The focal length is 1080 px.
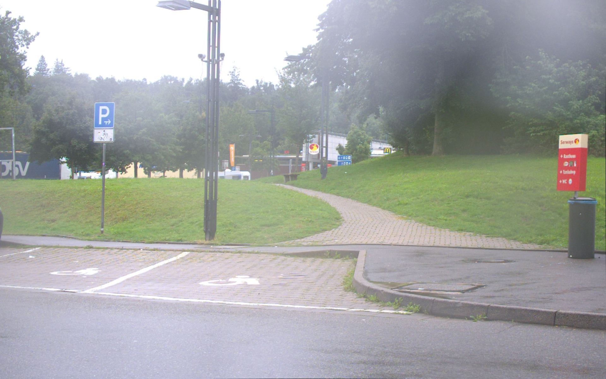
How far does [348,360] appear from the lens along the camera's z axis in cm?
893

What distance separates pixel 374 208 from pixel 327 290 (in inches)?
639

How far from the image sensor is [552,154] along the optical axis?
41033 millimetres

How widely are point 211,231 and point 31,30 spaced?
109ft

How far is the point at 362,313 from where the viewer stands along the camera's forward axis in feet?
40.2

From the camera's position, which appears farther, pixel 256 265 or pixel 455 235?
pixel 455 235

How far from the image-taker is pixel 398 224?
988 inches

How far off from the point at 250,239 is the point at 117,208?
6.77 meters

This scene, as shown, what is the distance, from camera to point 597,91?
148 ft

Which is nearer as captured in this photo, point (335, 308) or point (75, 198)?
point (335, 308)

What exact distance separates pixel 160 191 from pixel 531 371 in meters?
22.0

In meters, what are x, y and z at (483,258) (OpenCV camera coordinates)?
(2.96, 1.18, 17.57)

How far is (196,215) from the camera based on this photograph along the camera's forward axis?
1059 inches

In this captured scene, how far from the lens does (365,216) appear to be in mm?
26913

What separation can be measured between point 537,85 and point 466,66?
7236 millimetres

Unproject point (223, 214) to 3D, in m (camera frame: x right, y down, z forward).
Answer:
(-1.69, 0.63, 23.61)

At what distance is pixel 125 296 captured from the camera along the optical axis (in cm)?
1425

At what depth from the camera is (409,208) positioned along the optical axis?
29.3m

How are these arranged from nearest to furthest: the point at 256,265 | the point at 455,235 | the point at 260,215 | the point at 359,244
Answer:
the point at 256,265
the point at 359,244
the point at 455,235
the point at 260,215

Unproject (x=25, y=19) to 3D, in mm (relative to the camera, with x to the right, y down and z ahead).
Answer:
(-14036, -8405, 55034)

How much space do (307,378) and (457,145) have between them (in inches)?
1694

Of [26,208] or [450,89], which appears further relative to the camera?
[450,89]

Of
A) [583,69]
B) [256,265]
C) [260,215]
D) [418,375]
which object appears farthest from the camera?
[583,69]
